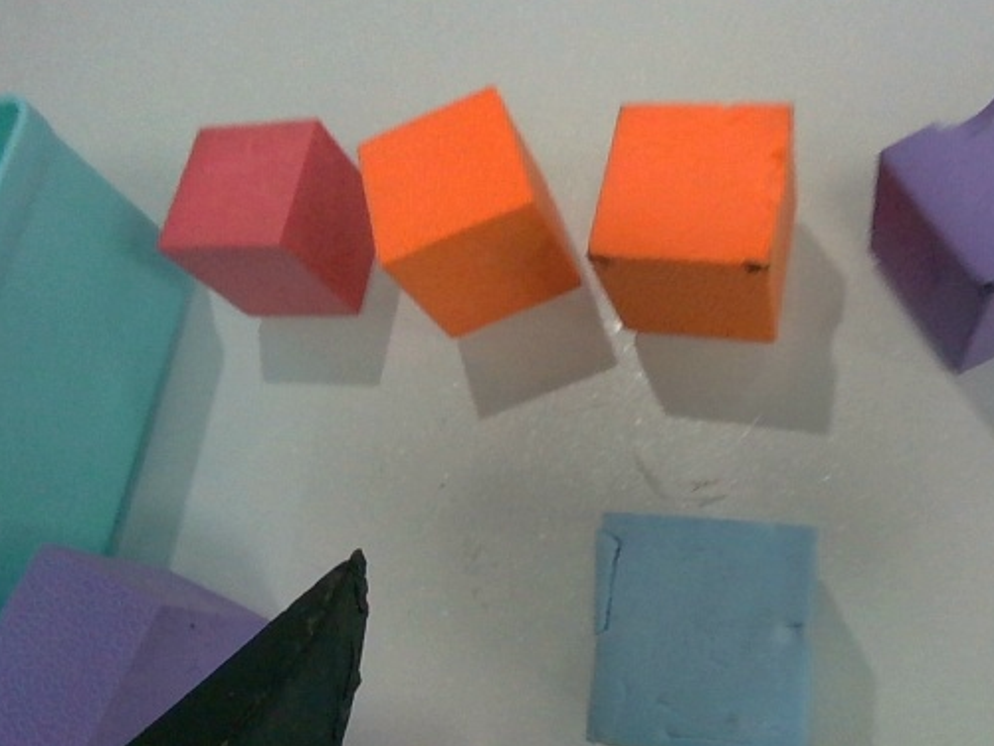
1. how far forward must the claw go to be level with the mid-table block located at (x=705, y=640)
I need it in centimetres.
7
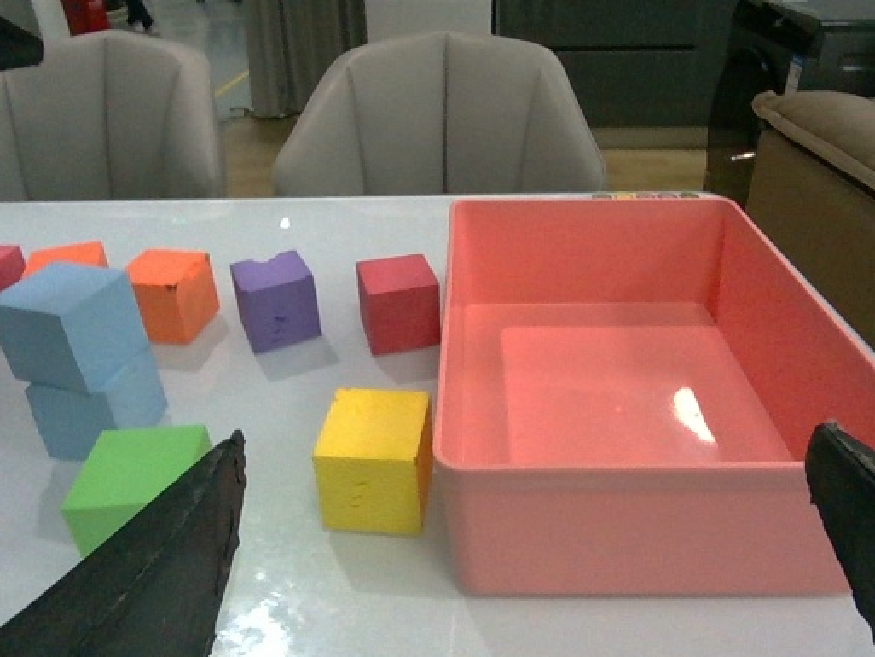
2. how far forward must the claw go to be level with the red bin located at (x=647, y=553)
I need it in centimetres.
16
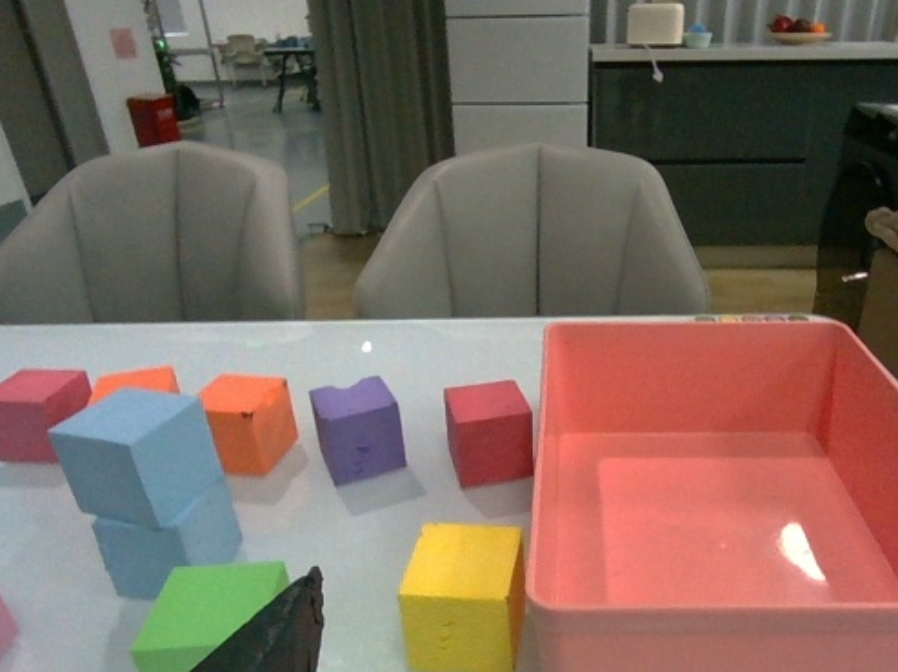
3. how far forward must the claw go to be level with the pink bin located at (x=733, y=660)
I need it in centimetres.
15
